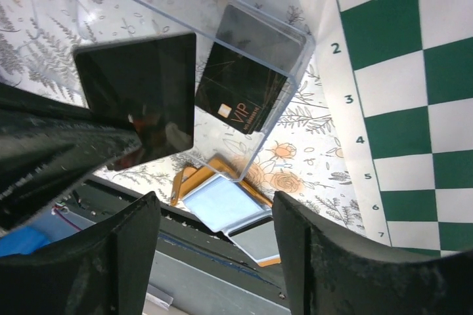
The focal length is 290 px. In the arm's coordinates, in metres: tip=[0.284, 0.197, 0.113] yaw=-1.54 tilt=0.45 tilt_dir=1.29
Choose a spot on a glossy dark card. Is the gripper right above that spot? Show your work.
Glossy dark card: at (136, 72)
Spot straight below the gripper: (270, 105)
Error right in the picture ≈ -0.044 m
Error up in the picture ≈ 0.056 m
Picture right, in the arm's axes = (cos(yaw), sin(yaw)) = (cos(-1.54), sin(-1.54)) = (0.031, -1.000)
Picture up, in the arm's axes = (-sin(yaw), cos(yaw)) = (1.000, 0.031)
Move = error right × picture right + error up × picture up = -0.044 × (0.031, -1.000) + 0.056 × (1.000, 0.031) = (0.055, 0.046) m
Goal = tip + move = (0.284, 0.197) + (0.055, 0.046) = (0.339, 0.243) m
Length of the move = √(0.055² + 0.046²) = 0.072 m
Lined up (within 0.02 m)? 0.072 ≥ 0.02, so no
